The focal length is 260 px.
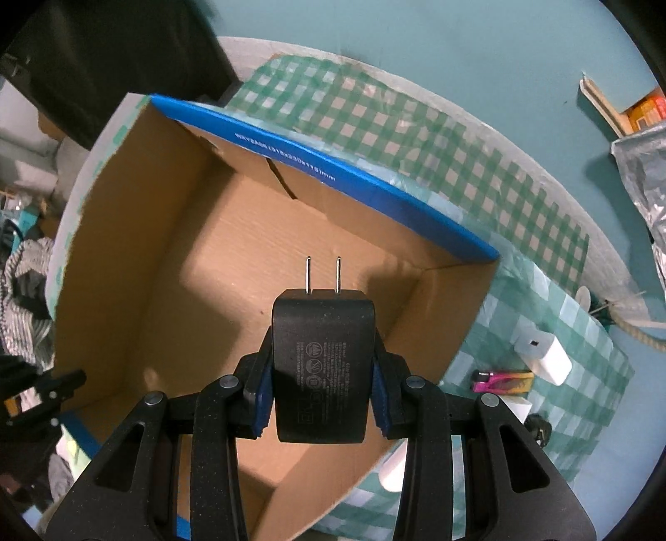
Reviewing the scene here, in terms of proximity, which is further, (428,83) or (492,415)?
(428,83)

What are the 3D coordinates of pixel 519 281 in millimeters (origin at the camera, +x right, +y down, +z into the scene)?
(190, 12, 194)

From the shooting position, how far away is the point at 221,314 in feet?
0.705

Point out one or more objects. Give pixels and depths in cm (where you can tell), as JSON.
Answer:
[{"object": "open cardboard box", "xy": [158, 258], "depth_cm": 21.5}, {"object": "green-and-white checked cloth", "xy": [416, 125], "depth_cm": 53.4}, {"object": "white charger block", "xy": [541, 354]}, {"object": "black plug adapter", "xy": [321, 366], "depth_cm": 8.9}, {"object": "pink-and-yellow lighter", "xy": [502, 381], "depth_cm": 18.1}]

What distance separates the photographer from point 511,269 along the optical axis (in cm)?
19.6

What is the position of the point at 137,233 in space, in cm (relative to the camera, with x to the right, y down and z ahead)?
(-15.6, -3.0, 17.3)

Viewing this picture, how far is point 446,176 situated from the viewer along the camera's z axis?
1.715ft

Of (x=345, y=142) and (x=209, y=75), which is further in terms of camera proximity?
(x=209, y=75)

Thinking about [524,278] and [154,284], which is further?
[154,284]

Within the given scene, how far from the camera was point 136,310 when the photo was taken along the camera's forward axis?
208 millimetres

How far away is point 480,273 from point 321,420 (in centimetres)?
9.5

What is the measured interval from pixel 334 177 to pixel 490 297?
0.184 meters

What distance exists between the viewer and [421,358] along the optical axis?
0.119 metres

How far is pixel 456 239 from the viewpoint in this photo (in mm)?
103

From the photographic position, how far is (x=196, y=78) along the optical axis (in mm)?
640

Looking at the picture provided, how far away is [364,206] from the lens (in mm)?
129

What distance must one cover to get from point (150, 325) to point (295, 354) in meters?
0.217

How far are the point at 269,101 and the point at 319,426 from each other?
2.441ft
